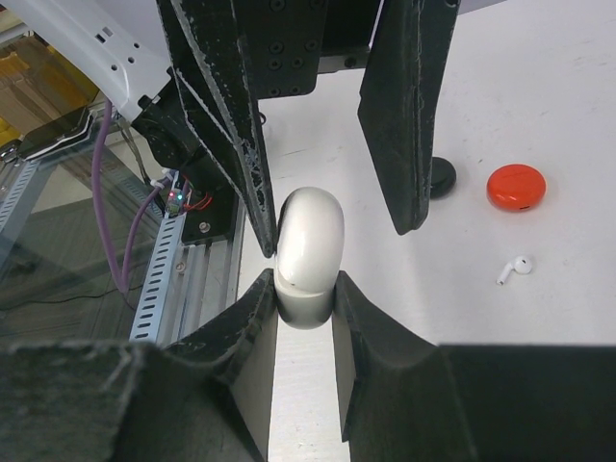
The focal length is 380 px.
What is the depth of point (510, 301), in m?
0.307
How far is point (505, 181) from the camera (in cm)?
34.8
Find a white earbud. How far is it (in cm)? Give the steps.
Position in the image: (521, 265)
Edges: (500, 274), (530, 262)
Apparent size = √((530 − 500)² + (274 − 262)²) = 32 px
True size ≈ 2.6 cm
Distance = focal length × true size ÷ apparent size = 380 × 2.6 ÷ 32 = 30.9 cm
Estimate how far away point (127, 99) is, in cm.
36.9
